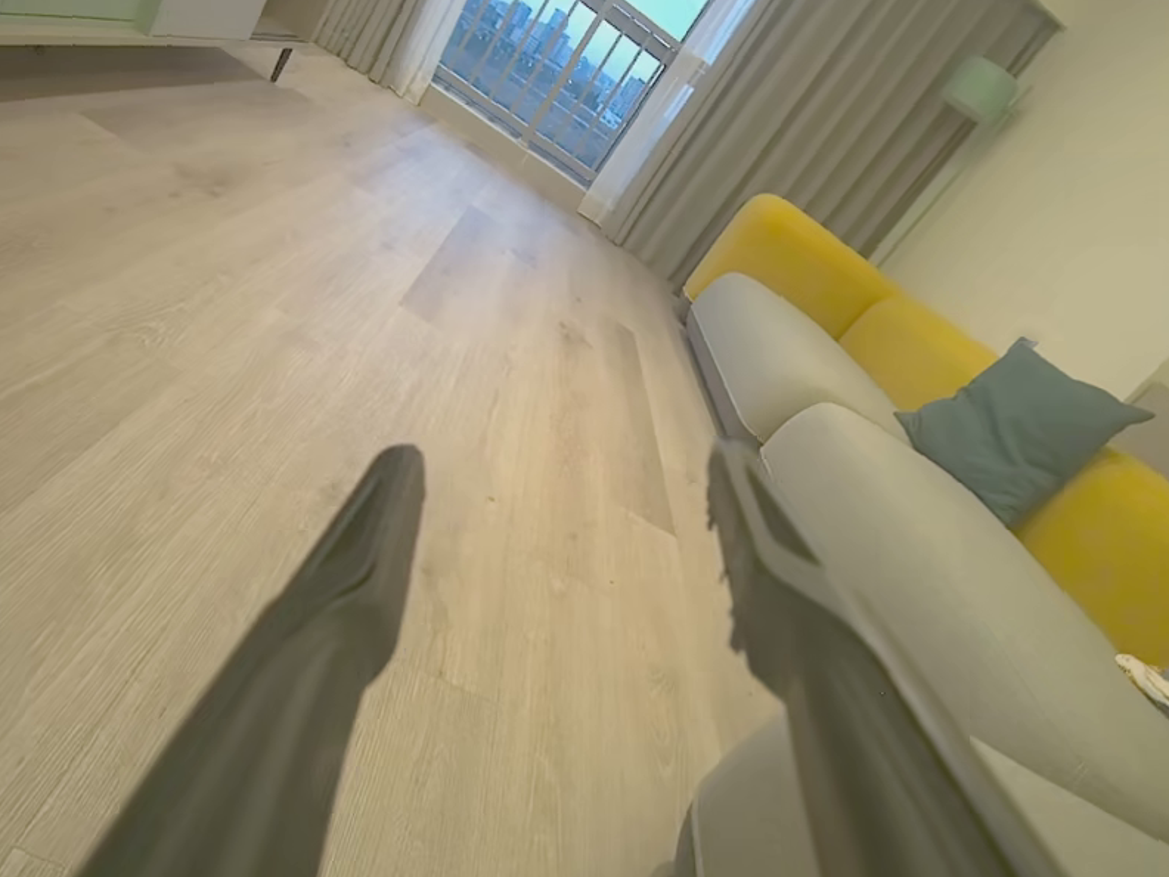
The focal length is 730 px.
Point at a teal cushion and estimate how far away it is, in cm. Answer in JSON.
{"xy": [1014, 424], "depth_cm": 183.1}
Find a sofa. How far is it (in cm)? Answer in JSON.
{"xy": [1140, 576], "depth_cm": 146.1}
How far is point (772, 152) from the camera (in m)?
3.653
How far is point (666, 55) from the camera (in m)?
3.614
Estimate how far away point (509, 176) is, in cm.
345.8
